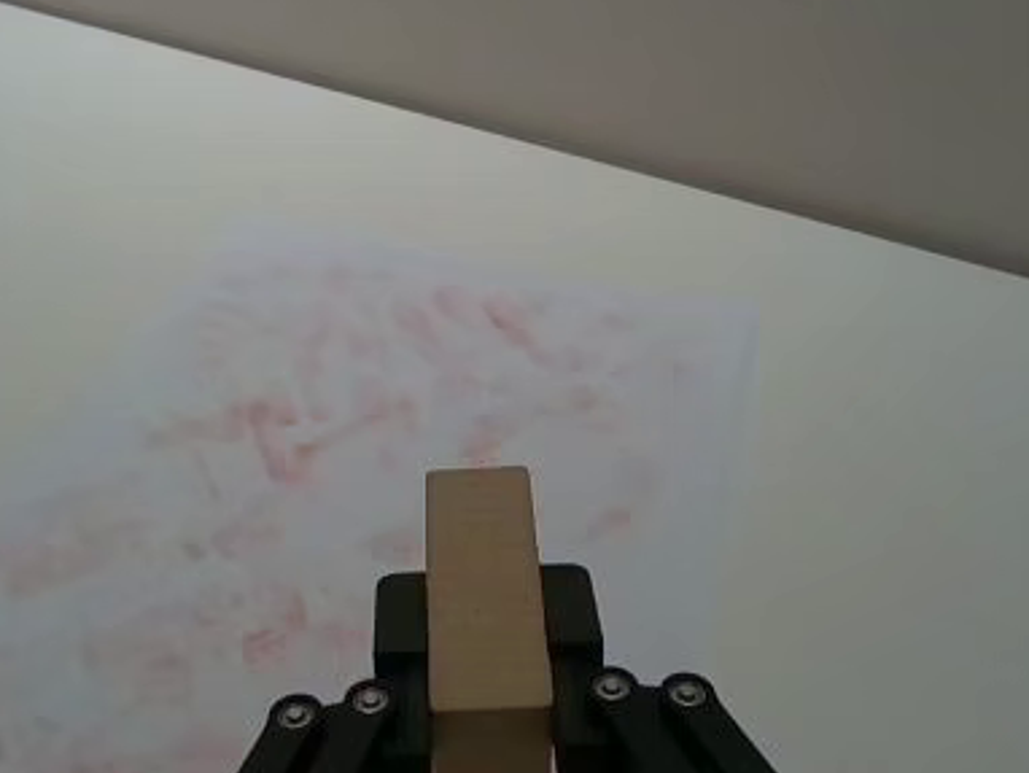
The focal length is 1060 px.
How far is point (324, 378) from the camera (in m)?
0.34
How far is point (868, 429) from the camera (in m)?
0.34
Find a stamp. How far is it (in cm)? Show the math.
Location: (488, 612)
Edge pixels: (425, 640), (546, 635)
Span in pixels = sqrt((546 - 425)^2 + (640 - 635)^2) = 121 px
Physical span ≈ 1.7 cm
Depth = focal length * physical span / span in pixels = 1060 * 1.7 / 121 = 14.9 cm
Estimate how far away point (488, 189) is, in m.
0.45
